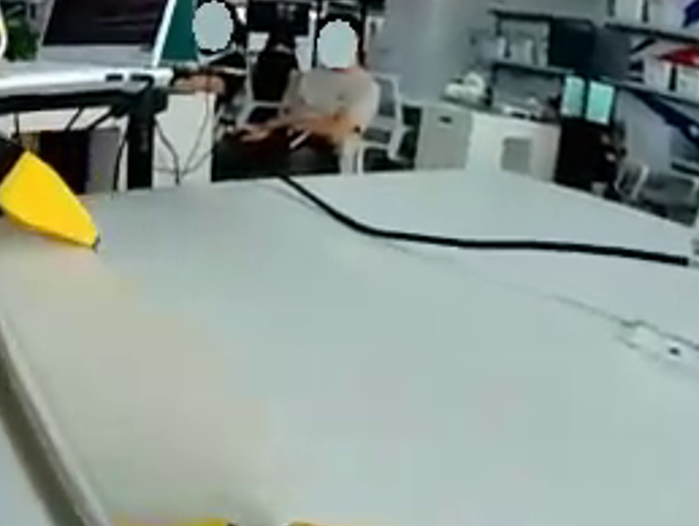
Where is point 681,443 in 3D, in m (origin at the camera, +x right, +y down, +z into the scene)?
(0.168, 0.087, 0.240)

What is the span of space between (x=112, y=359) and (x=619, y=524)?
194 millimetres

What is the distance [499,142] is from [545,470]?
134.53 inches

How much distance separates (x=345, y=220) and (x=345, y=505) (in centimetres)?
36.5

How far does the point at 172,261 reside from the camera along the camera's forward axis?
0.379 m

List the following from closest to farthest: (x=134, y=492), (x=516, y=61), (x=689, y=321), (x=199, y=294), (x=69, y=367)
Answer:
(x=134, y=492) → (x=69, y=367) → (x=199, y=294) → (x=689, y=321) → (x=516, y=61)

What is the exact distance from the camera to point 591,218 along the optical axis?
737 mm

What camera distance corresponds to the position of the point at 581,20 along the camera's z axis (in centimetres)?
472.0

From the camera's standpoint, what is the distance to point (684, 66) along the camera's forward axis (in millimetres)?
4108

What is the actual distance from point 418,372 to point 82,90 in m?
0.377

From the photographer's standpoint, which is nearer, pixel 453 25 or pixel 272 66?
pixel 272 66

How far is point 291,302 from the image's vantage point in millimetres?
342

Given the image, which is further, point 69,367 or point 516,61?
point 516,61

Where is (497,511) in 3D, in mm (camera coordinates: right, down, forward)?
(56, 88, 188)

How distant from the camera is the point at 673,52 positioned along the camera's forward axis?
4.163 metres

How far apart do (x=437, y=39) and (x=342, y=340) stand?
5706mm

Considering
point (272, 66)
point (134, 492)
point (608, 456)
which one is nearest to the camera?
point (134, 492)

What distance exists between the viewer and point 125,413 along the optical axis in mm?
149

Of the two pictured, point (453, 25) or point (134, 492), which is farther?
point (453, 25)

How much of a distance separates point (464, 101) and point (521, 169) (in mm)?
834

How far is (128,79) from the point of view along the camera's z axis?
46.0 centimetres

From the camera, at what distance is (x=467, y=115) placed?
3.203 m

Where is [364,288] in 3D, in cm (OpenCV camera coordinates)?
(1.0, 1.7, 37.8)
